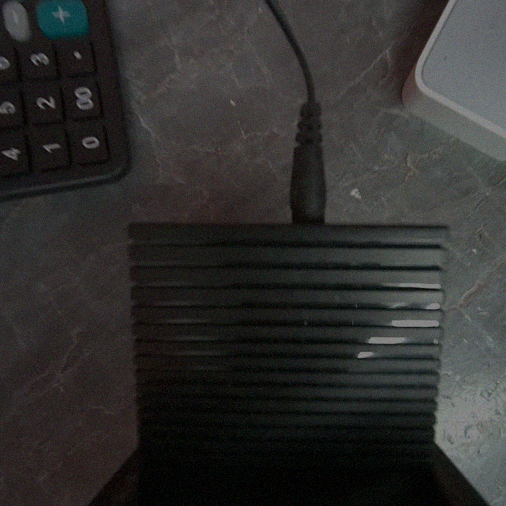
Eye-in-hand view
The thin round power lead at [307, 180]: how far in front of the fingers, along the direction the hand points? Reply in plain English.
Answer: Approximately 0.014 m.
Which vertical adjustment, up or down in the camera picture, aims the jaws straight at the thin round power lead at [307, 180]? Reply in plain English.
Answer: Camera frame says up.
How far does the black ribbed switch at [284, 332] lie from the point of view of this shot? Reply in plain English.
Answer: Its depth is about 0.068 m.
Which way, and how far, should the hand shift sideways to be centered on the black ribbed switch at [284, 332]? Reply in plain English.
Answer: It comes to 0.001 m to the right.
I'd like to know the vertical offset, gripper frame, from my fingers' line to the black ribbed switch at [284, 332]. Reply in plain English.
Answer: About 0.044 m up.
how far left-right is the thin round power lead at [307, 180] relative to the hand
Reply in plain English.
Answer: About 0.007 m to the right, I think.
